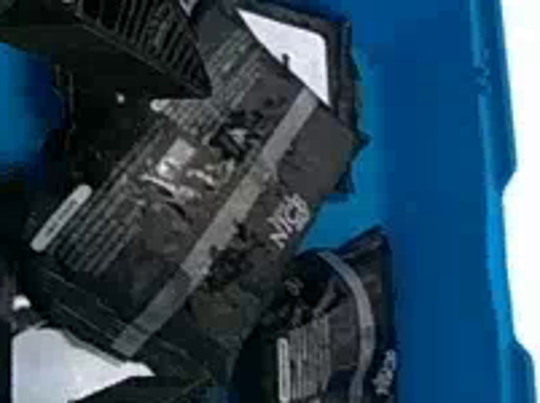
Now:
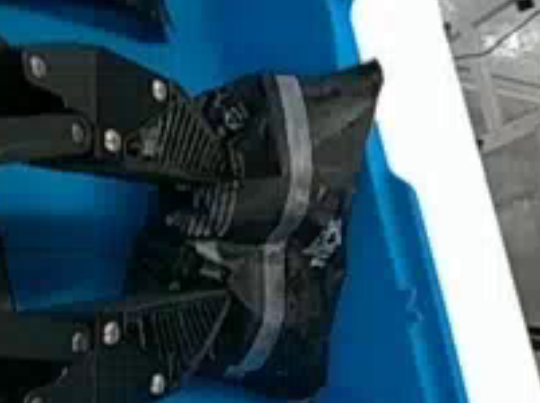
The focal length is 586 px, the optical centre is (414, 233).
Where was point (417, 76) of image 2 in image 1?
out of view
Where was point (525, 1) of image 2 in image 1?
out of view
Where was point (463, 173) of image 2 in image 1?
out of view
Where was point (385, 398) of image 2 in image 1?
out of view
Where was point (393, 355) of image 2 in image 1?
out of view
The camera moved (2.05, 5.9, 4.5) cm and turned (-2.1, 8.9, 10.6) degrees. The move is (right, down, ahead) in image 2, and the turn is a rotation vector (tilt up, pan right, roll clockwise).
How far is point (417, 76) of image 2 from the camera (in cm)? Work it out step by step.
Match in image 1: out of view, so can't triangulate
Depth by eye ≈ 40.0 cm
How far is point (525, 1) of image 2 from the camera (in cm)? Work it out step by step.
Match in image 1: out of view, so can't triangulate
Depth by eye ≈ 117.8 cm
